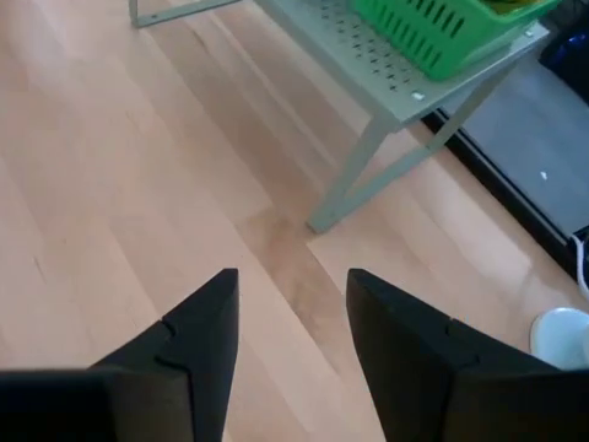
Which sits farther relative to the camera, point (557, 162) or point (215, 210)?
point (557, 162)

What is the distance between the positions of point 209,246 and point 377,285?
25.4 cm

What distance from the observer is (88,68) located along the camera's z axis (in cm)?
38.5

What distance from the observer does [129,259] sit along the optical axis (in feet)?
0.999

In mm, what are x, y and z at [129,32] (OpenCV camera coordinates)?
(-183, -209, 426)

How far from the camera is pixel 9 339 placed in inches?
9.91

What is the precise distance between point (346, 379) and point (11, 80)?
398 mm

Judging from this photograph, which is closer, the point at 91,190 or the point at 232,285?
the point at 232,285

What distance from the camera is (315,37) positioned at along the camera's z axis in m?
0.260

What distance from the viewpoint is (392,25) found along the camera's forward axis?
273 millimetres

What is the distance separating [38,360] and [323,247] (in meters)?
0.238

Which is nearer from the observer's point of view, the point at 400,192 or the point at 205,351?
the point at 205,351

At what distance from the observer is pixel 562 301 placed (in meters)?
0.423

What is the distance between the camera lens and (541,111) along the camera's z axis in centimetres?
216.7

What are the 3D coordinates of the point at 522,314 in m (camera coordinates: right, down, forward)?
(0.217, 0.090, 0.399)

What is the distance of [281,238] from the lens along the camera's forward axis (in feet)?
1.173

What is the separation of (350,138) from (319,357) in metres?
0.243
